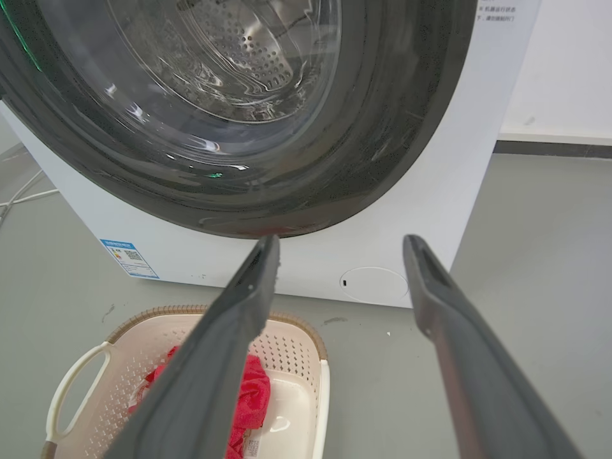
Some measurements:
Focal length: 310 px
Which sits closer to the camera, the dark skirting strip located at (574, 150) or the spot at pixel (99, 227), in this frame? the spot at pixel (99, 227)
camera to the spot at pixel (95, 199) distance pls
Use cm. 51.6 centimeters
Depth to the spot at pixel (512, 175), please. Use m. 0.818 meters
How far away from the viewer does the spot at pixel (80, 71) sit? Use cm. 35.8 centimeters
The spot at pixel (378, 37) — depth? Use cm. 23.2 centimeters
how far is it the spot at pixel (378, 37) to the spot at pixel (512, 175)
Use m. 0.781 meters
